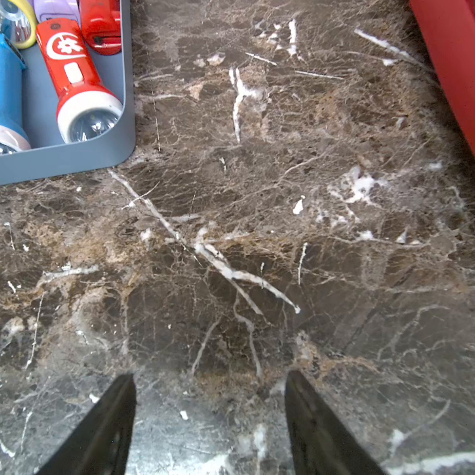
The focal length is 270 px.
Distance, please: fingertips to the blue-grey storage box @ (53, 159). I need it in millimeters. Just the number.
178

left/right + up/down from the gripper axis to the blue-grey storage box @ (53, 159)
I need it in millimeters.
left 113, then up 49

